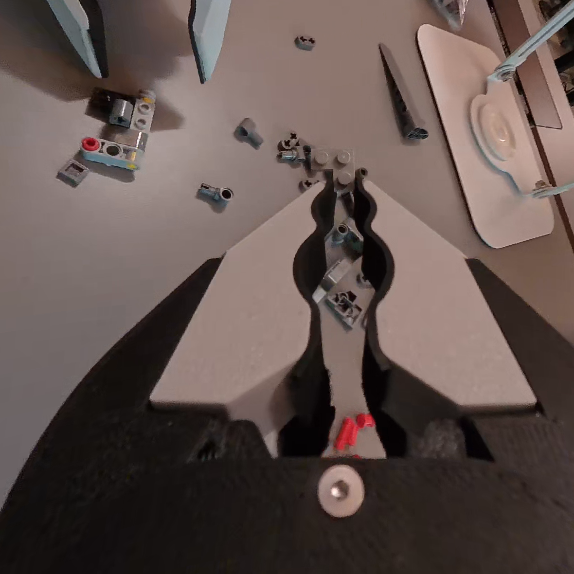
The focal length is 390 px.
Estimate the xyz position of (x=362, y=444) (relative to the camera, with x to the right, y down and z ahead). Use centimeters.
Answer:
(4.4, 8.3, 22.8)

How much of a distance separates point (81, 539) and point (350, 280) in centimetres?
19.8

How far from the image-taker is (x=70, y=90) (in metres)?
0.175

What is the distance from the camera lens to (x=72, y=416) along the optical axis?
0.235ft

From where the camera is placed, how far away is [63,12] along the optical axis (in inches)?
5.90

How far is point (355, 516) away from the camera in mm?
52

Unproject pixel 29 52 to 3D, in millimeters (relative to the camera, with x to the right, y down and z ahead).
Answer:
(-106, -100, 169)

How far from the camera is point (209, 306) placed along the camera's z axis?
0.086m

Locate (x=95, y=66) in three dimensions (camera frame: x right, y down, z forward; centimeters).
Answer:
(-8.0, -9.5, 16.7)

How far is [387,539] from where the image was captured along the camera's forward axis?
0.163 ft

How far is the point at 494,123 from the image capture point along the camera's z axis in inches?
13.62

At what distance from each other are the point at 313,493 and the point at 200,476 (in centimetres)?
1.5

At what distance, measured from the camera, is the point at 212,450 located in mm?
67

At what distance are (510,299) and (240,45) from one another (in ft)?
0.721

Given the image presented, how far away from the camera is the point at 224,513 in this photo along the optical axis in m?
0.054
